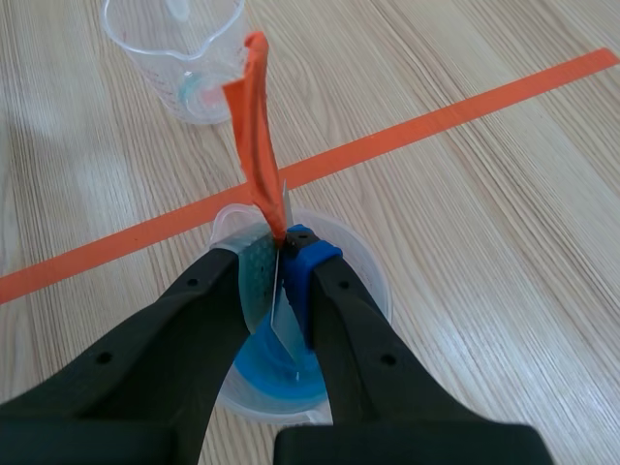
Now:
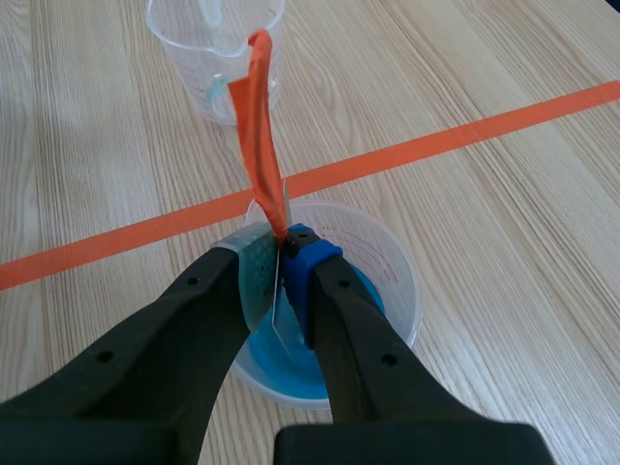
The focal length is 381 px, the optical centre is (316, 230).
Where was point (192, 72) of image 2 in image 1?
[156, 75]
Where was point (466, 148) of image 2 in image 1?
[447, 132]
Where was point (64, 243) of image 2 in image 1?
[46, 258]
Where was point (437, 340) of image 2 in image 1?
[422, 333]
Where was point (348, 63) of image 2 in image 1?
[323, 49]
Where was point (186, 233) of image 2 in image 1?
[166, 241]
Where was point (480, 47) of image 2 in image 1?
[460, 22]
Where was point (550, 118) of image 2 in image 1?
[535, 94]
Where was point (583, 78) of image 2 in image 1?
[569, 48]
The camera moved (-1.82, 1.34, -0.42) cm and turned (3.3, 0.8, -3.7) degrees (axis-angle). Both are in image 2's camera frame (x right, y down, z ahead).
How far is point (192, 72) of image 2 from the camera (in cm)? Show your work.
In image 1: (156, 75)
Lens distortion: small
Without the rotation = (156, 75) rotated by (-3.3, -0.8, 3.7) degrees = (163, 89)
Parallax in x = 163 - 192 = -29 px
Pixels from centre = 163 - 316 = -153 px
Depth = (focal length * move right - pixels from centre * move ahead) / parallax = (381 * (-1.82) - (-153) * (-0.42)) / (-29) = (-693.42 - 64.26) / (-29) = -757.68 / (-29) = 26.1 cm
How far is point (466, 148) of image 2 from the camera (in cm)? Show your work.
In image 1: (447, 132)
Lens distortion: small
Without the rotation = (447, 132) rotated by (-3.3, -0.8, 3.7) degrees = (445, 164)
Parallax in x = 445 - 466 = -21 px
Pixels from centre = 445 - 316 = 129 px
Depth = (focal length * move right - pixels from centre * move ahead) / parallax = (381 * (-1.82) - 129 * (-0.42)) / (-21) = (-693.42 - (-54.18)) / (-21) = -639.24 / (-21) = 30.4 cm
